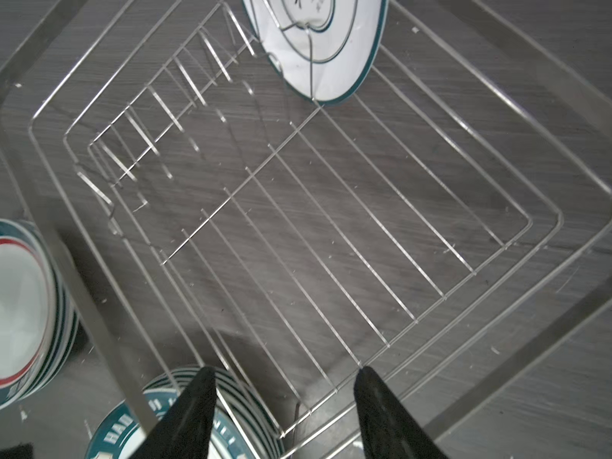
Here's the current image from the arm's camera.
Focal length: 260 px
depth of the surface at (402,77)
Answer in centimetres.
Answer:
about 27.1 cm
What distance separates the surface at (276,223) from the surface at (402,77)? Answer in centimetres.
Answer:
about 19.1 cm
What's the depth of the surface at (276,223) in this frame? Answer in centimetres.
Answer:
about 27.5 cm
